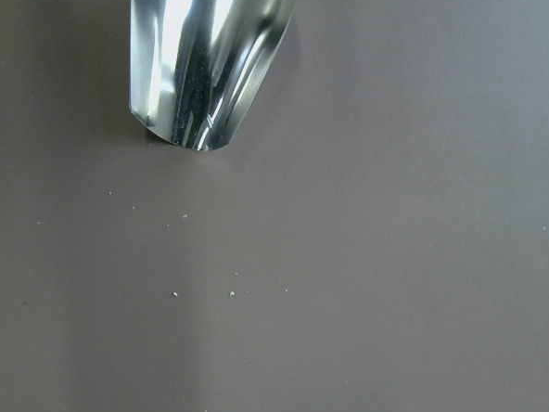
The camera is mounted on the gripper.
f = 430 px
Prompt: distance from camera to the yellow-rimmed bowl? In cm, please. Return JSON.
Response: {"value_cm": null}

